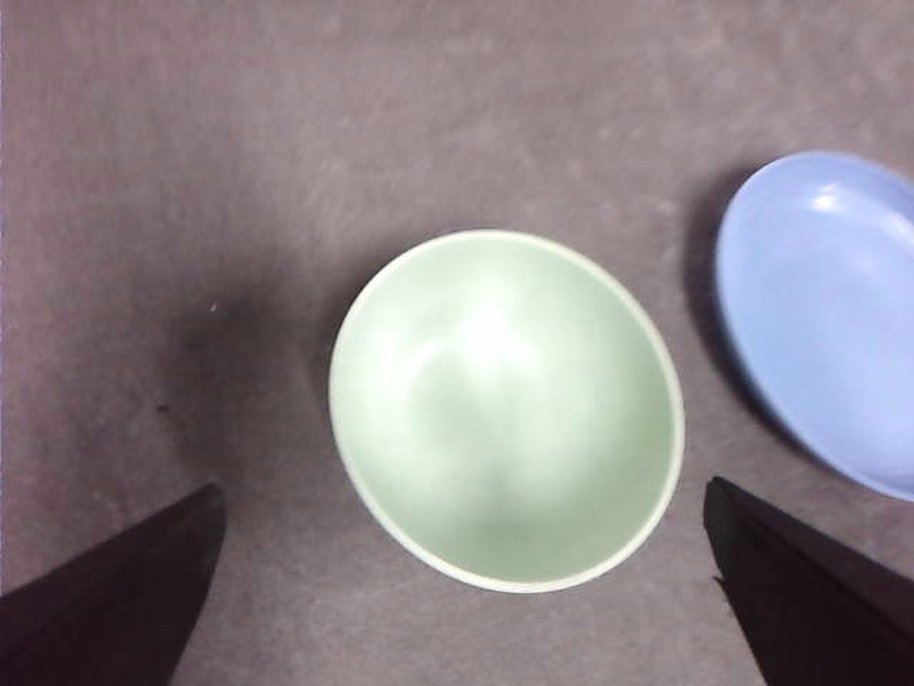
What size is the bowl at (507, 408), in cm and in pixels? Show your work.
Real size ≈ 13.9 cm
Opposite edges: (506, 232), (506, 592)
Size in the image = 592 - 232 = 360 px
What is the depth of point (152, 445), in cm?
25.2
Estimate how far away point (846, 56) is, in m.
0.466
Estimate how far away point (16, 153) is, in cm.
27.8
